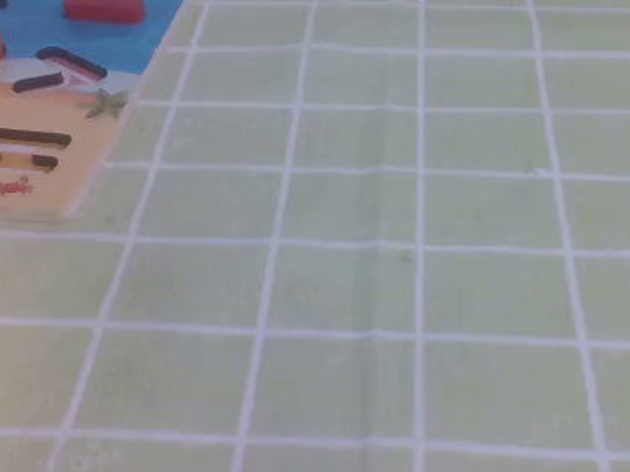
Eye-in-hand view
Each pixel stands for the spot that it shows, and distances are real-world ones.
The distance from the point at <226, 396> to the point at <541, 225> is 127 millimetres.
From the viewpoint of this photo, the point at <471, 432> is 281 millimetres away.
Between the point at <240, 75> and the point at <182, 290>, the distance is 127 millimetres.
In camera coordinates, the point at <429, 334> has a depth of 309 millimetres.
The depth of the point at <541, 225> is 345 millimetres.
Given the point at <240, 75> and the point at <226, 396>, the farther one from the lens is the point at <240, 75>.
